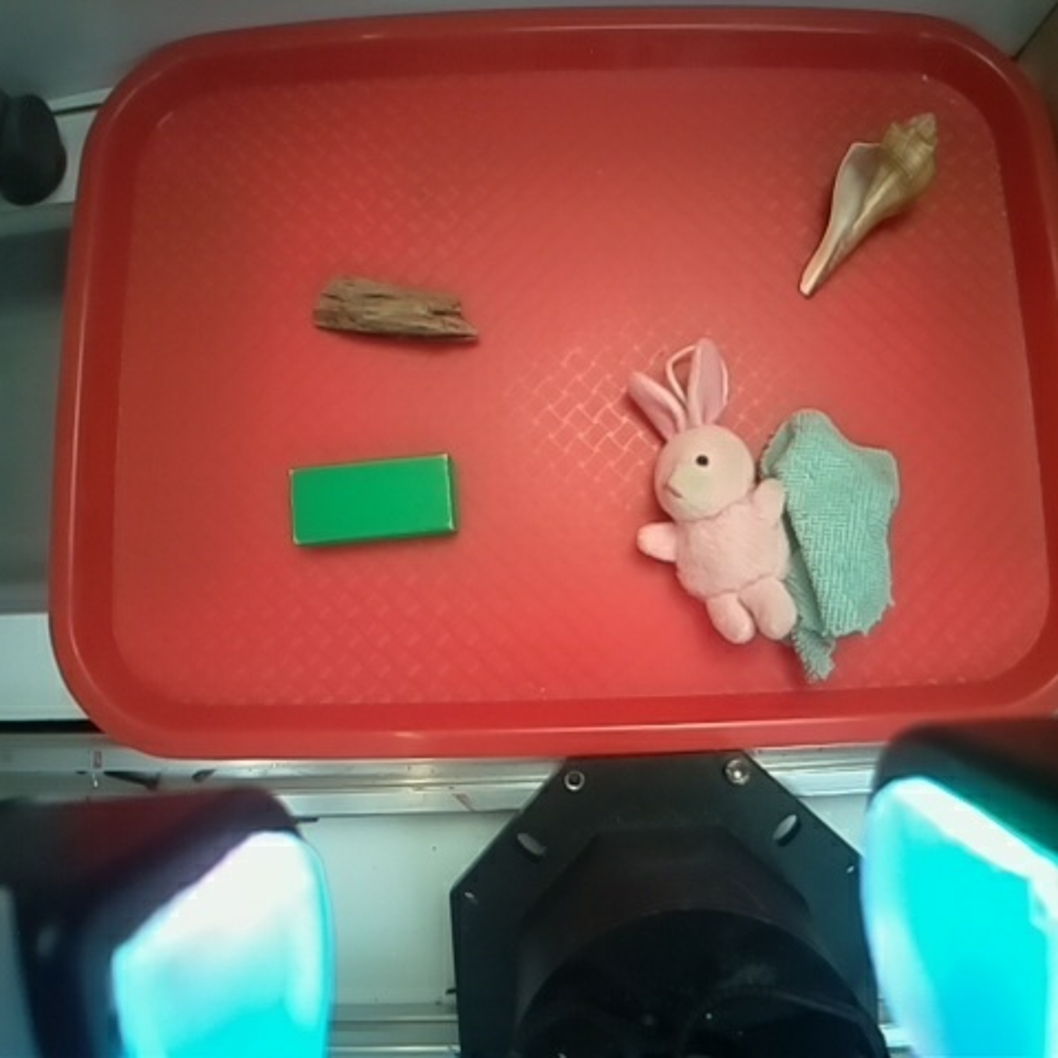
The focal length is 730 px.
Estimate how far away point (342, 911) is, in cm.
28.0
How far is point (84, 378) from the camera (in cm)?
28.2
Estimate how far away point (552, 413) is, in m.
0.298
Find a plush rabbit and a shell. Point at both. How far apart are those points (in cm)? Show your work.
Plush rabbit: at (708, 510), depth ≈ 27.0 cm
Shell: at (867, 201), depth ≈ 29.7 cm
Gap across the image ≈ 14.8 cm
Depth gap = 29.7 - 27.0 = 2.7 cm
Total distance = √(gap across the image² + depth gap²) = √(14.8² + 2.7²) = 15.0 cm
